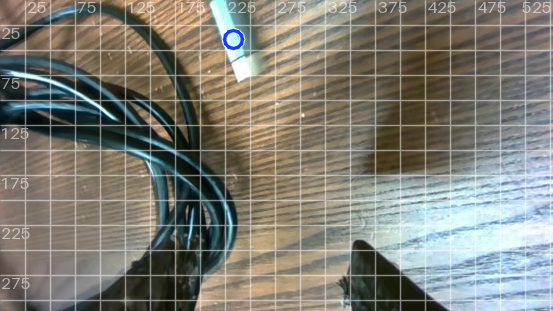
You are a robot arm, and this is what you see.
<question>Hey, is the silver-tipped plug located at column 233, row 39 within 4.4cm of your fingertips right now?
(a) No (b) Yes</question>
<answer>(a)</answer>
